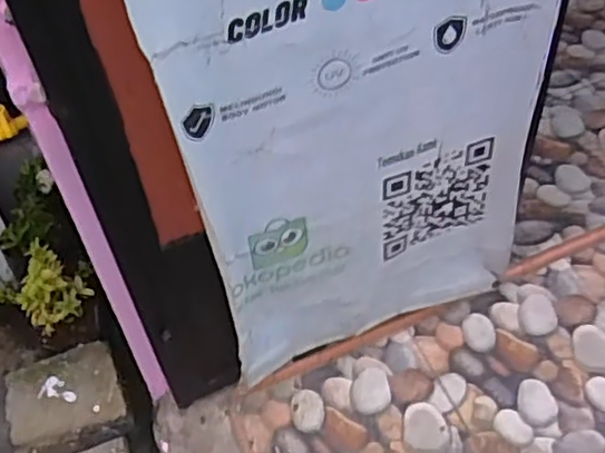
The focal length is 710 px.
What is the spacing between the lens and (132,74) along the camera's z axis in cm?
81.6

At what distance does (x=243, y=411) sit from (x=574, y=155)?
102.6 centimetres

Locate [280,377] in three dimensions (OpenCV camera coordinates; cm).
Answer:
(-4.6, 30.8, 144.2)

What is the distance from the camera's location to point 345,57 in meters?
0.940

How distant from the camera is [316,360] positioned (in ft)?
4.798

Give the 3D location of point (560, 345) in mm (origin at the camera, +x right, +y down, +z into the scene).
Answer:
(535, 248, 1512)

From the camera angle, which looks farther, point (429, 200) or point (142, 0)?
point (429, 200)

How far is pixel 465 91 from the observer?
42.09 inches

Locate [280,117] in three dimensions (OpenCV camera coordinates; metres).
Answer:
(-0.031, -0.147, 0.964)

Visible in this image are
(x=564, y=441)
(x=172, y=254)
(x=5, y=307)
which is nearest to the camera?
(x=172, y=254)

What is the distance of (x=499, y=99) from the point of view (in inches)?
43.63

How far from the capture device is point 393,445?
4.601 feet

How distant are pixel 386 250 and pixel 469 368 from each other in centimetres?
38.1

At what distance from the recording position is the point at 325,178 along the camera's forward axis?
1.089 m

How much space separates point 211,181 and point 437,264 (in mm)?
547

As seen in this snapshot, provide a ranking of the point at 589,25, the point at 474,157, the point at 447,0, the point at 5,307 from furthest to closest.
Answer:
1. the point at 589,25
2. the point at 5,307
3. the point at 474,157
4. the point at 447,0

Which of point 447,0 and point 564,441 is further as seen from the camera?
point 564,441

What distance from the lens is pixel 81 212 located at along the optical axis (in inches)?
38.22

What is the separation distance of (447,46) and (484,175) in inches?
11.85

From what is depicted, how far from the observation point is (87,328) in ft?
5.122

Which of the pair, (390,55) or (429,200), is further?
(429,200)

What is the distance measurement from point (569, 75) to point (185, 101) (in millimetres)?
1420

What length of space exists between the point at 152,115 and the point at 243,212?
0.246 meters
